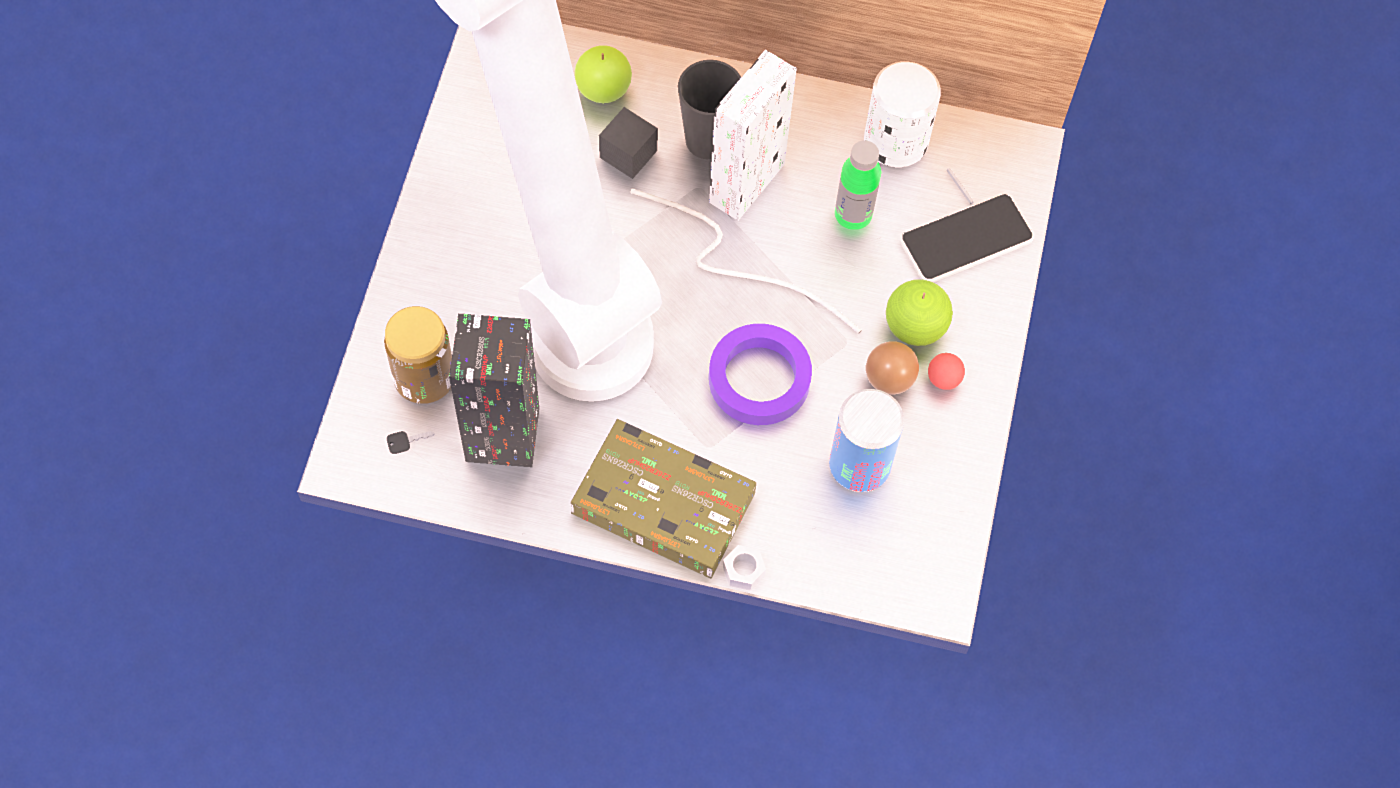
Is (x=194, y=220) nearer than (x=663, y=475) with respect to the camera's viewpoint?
No

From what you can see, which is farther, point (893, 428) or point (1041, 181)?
point (1041, 181)

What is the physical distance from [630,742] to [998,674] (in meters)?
0.513

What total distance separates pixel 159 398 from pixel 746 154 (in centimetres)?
116.1

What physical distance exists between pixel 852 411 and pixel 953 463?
0.171 m

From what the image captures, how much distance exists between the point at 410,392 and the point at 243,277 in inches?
38.01

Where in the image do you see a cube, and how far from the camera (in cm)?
(628, 142), 225.3 cm

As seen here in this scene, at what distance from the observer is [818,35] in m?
2.469

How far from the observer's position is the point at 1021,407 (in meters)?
2.952

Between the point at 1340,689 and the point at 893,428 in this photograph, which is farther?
the point at 1340,689

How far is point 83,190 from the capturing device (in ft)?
10.050

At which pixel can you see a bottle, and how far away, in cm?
(858, 186), 218.6 cm

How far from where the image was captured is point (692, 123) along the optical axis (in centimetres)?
223.2

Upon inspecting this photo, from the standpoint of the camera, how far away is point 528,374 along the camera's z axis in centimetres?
200.4

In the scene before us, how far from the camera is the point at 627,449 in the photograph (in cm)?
210.9

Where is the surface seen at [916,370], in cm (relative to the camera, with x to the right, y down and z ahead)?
(23.0, -2.5, 215.0)

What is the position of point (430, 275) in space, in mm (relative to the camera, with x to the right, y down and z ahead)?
(-296, -130, 2228)

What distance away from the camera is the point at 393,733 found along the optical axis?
8.920 feet

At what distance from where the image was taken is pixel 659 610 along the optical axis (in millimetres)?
2803
